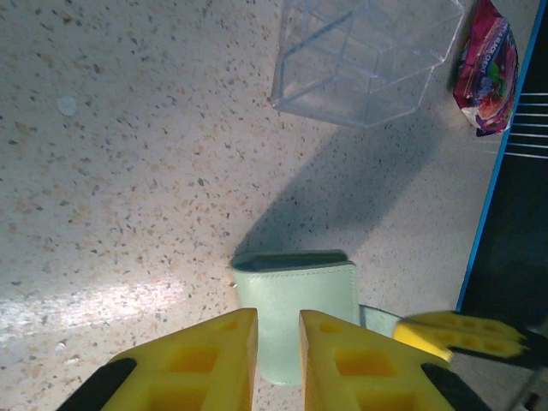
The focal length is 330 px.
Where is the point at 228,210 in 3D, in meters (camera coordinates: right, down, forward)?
(-0.028, 0.003, 0.204)

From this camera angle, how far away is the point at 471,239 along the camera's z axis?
582 millimetres

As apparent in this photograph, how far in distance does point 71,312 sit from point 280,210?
0.447ft

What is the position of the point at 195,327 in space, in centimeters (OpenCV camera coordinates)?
(-1.8, 2.9, 7.8)

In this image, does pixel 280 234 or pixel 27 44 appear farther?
pixel 280 234

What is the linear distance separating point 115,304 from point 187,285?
0.041m

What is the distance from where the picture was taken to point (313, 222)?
265mm

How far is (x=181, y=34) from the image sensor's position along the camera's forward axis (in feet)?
0.525

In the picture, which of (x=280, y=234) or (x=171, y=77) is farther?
(x=280, y=234)

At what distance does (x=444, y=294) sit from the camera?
55.0 centimetres

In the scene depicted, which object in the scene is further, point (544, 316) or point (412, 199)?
point (544, 316)

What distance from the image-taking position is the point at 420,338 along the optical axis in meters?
0.188

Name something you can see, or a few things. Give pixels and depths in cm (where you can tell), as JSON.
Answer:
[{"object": "card holder", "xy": [296, 295], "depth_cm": 19.6}, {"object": "pink snack packet", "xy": [488, 73], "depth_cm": 35.8}, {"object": "clear plastic box", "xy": [367, 61]}]

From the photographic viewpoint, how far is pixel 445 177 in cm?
43.3

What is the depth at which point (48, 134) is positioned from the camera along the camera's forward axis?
13.3cm

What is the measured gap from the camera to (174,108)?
16.6cm

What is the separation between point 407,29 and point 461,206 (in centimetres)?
31.5
